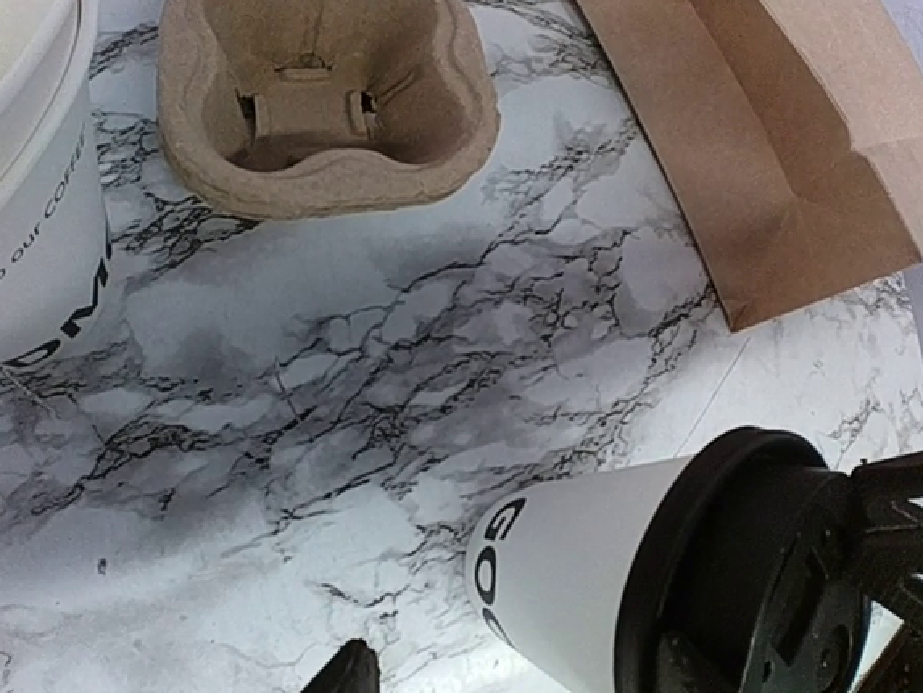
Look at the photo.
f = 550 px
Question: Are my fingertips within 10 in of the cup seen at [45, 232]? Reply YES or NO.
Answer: YES

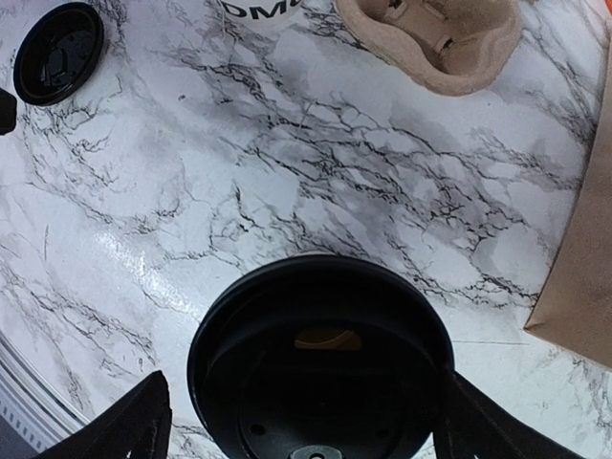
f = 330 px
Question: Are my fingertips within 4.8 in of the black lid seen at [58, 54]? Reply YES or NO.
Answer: NO

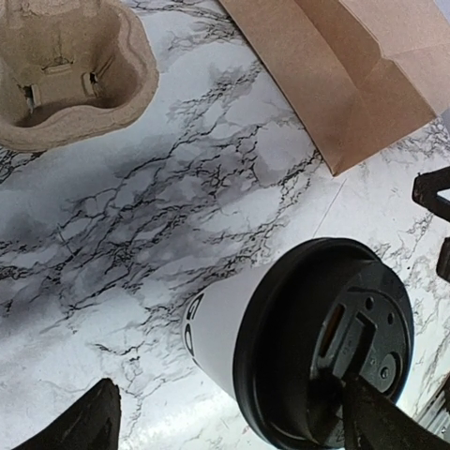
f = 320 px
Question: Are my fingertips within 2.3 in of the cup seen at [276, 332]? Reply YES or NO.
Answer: YES

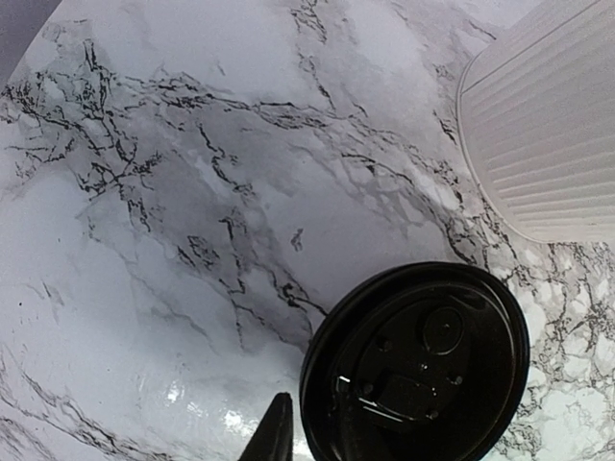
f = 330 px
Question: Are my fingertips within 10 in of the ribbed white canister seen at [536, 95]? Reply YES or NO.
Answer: YES

